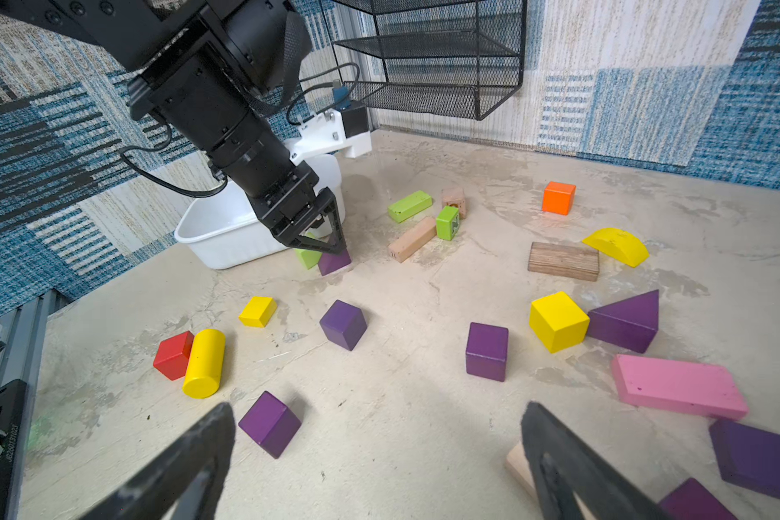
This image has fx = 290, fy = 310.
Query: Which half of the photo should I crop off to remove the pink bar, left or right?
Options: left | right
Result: right
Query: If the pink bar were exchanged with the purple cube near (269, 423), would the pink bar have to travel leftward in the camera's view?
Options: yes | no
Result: yes
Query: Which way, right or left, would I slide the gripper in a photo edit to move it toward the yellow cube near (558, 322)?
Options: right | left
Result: right
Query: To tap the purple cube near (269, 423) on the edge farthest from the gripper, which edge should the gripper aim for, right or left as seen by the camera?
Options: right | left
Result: left
